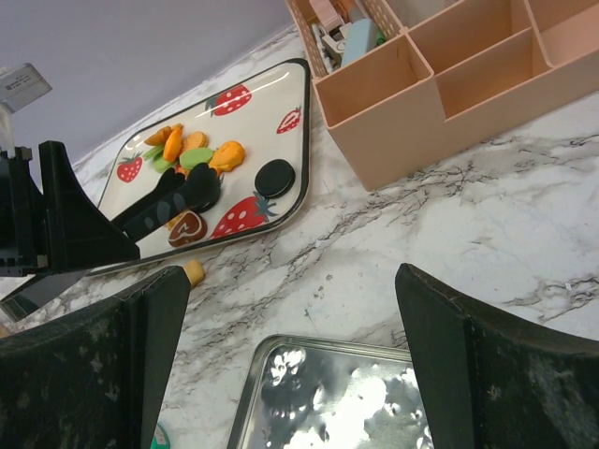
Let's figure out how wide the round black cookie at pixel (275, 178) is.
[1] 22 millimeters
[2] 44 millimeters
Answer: [2]
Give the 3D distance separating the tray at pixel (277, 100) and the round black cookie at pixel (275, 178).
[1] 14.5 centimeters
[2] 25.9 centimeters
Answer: [1]
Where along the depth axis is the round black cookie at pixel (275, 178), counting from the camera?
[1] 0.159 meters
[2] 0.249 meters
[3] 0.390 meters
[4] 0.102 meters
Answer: [3]
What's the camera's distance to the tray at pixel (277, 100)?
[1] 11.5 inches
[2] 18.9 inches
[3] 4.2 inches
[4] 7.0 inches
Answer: [2]
